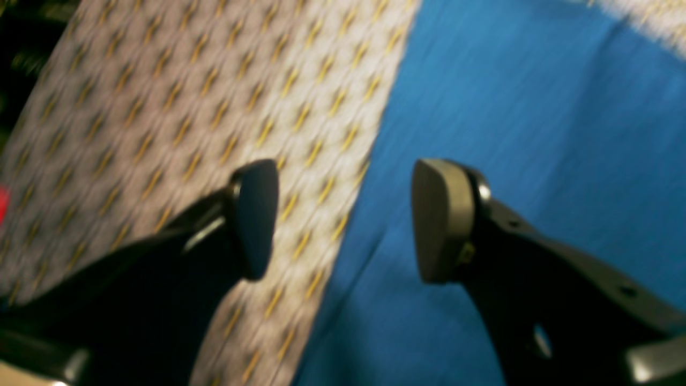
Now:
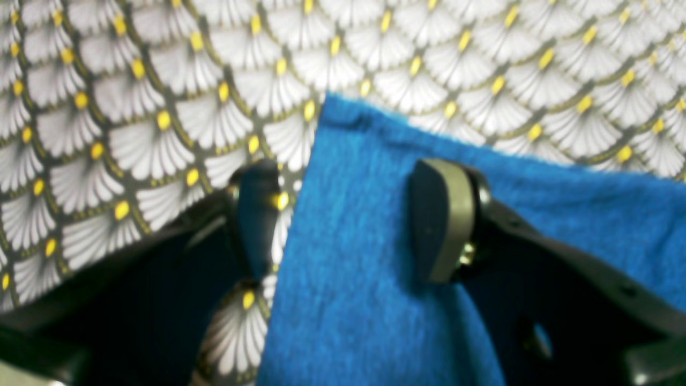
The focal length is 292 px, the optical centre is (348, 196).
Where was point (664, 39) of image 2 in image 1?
out of view
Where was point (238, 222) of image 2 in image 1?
on the gripper
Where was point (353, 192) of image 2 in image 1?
[439, 17]
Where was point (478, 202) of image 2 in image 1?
on the gripper
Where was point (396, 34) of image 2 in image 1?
out of view
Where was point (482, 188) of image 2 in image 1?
on the gripper
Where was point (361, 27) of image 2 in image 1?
out of view
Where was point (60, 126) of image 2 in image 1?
out of view
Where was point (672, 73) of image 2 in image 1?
out of view
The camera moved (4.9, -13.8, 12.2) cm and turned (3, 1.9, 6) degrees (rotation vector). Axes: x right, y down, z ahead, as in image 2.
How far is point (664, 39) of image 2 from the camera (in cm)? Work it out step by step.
In image 1: out of view, so can't triangulate
Depth ≈ 14.4 cm
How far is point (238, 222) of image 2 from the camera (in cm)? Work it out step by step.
In image 1: it moves with the camera, so can't triangulate
Depth ≈ 8.1 cm
